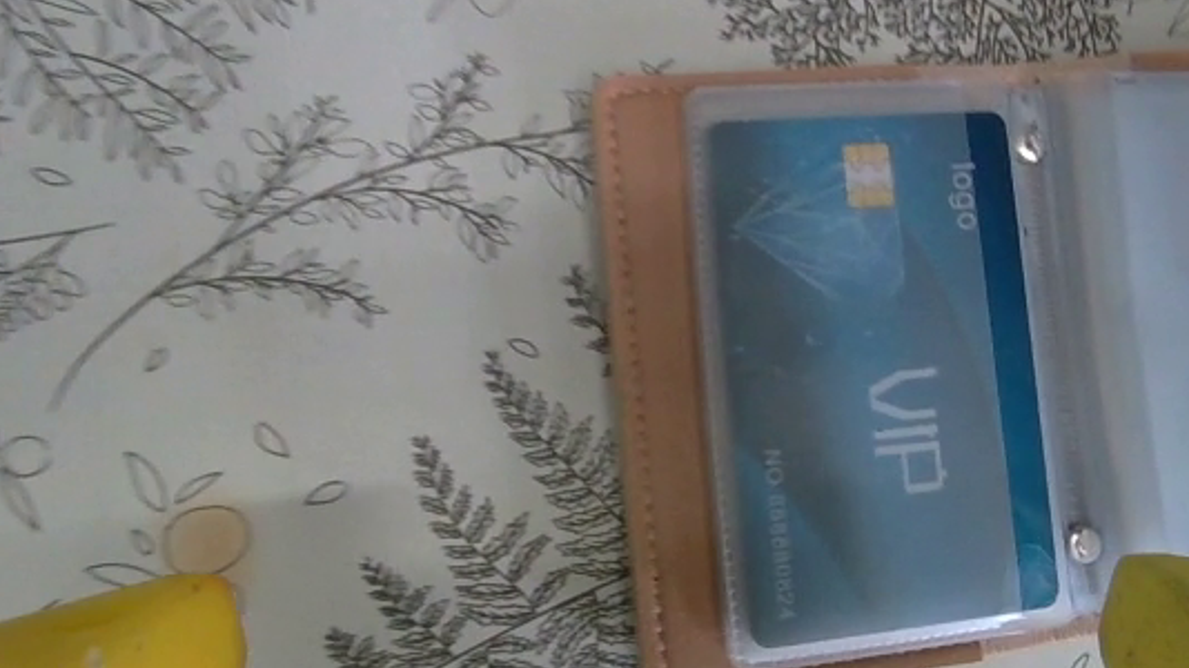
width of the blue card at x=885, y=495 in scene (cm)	5
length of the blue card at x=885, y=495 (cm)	9
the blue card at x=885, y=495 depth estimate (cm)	14
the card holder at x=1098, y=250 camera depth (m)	0.16
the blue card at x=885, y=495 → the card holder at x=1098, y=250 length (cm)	6
